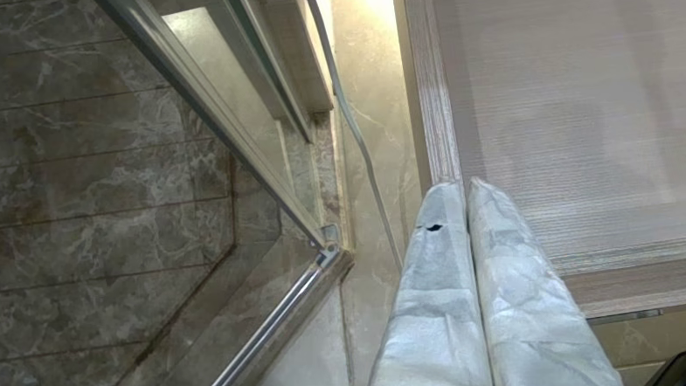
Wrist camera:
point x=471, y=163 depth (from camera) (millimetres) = 423
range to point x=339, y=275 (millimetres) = 656
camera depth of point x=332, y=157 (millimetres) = 685
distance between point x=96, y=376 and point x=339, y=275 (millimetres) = 279
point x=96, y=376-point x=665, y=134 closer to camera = point x=665, y=134
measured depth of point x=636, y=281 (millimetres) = 247
